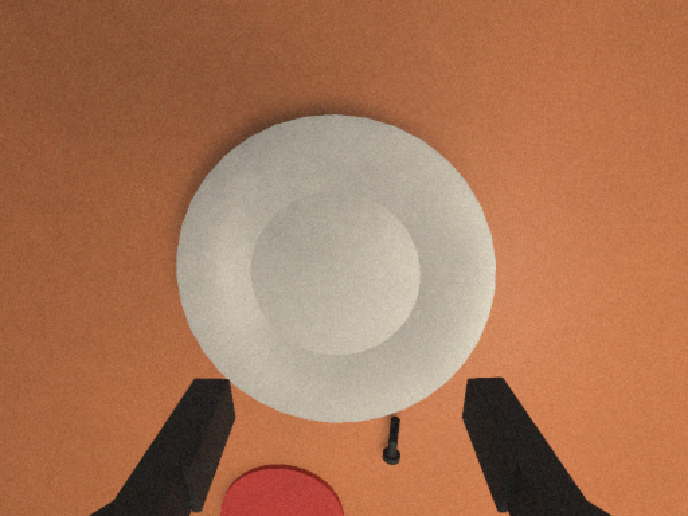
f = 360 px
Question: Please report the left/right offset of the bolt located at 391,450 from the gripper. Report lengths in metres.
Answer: 0.029 right

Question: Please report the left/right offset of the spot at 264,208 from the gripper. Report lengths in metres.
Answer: 0.046 left

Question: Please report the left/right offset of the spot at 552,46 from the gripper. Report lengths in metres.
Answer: 0.103 right

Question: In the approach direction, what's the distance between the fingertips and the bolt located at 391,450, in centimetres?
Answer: 9.3

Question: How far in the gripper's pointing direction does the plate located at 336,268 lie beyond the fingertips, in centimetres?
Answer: 11.6

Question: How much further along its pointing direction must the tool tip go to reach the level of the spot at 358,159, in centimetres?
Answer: 11.8

